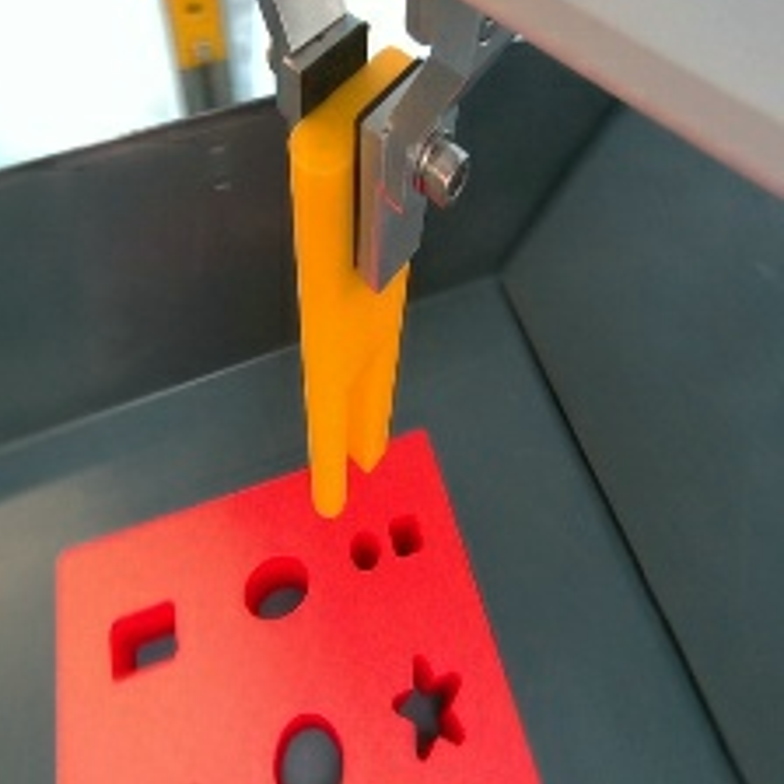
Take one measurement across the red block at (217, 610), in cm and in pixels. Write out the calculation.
True size ~ 23.5 cm
Edge pixels: (57, 610), (481, 610)
Apparent size = 481 - 57 = 424 px
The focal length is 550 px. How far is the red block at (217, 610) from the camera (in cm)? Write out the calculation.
Distance from the camera = focal length * true size / apparent size = 550 * 23.5 / 424 = 30.5 cm
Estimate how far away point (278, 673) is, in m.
0.29
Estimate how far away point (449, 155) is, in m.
0.12
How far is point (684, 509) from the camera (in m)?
0.34
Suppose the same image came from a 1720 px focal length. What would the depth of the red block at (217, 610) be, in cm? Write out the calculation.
Distance from the camera = focal length * true size / apparent size = 1720 * 23.5 / 424 = 95.3 cm
